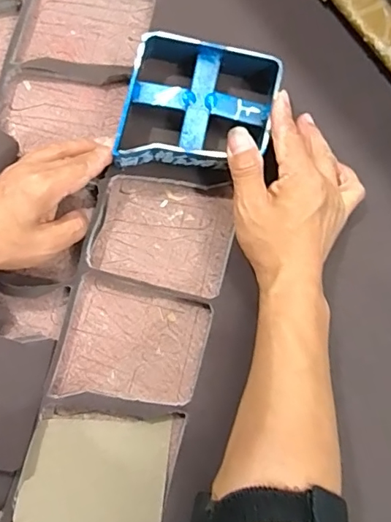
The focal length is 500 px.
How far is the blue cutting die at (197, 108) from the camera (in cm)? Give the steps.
Edge pixels: (124, 98), (274, 97)
Real size ≈ 12.2 cm
Apparent size = √((274 - 124)² + (98 - 97)²) = 150 px
Distance = focal length × real size / apparent size = 500 × 12.2 / 150 = 40.7 cm
